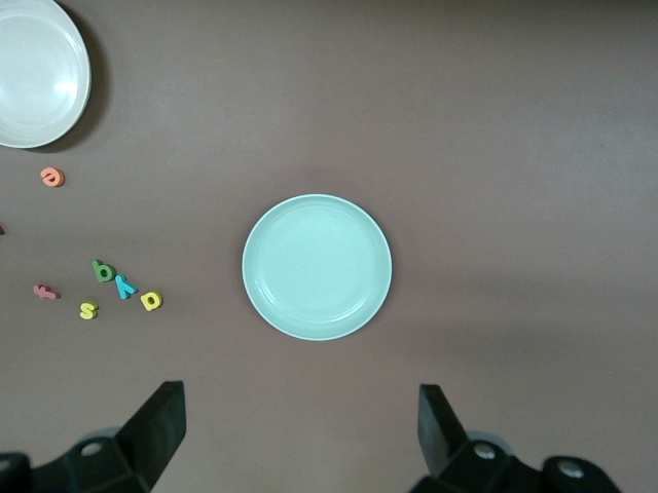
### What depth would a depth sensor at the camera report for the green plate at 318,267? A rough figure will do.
around 0.55 m

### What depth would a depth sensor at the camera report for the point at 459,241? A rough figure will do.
around 0.54 m

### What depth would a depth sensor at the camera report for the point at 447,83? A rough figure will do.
around 0.51 m

